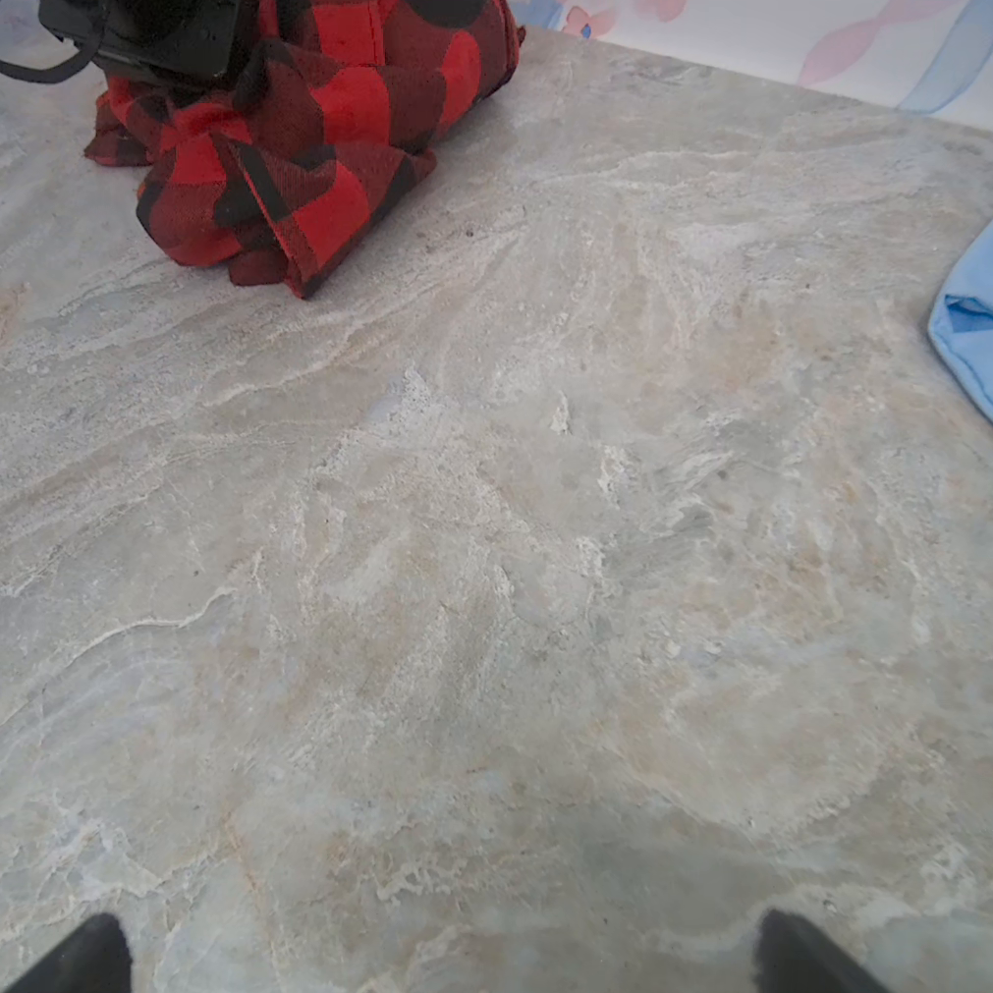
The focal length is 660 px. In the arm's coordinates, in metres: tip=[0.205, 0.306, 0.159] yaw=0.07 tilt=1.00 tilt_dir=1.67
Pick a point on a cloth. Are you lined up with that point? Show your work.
Cloth: pixel (282, 163)
Where the gripper would land if lowered vertically: (465, 971)
Offset right in the image ~ -0.083 m
Offset up in the image ~ 0.329 m
Image right, in the arm's axes = (cos(yaw), sin(yaw)) = (cos(0.07), sin(0.07)) = (0.998, 0.070)
Image up, in the arm's axes = (-sin(yaw), cos(yaw)) = (-0.070, 0.998)
Move = offset right * image right + offset up * image up = -0.083 * (0.998, 0.070) + 0.329 * (-0.070, 0.998) = (-0.106, 0.323) m
Target = tip + move = (0.205, 0.306) + (-0.106, 0.323) = (0.099, 0.629) m
Distance to move = sqrt((-0.106)**2 + 0.323**2) = 0.340 m
Lined up (within 0.02 m)? 0.340 >= 0.02, so no
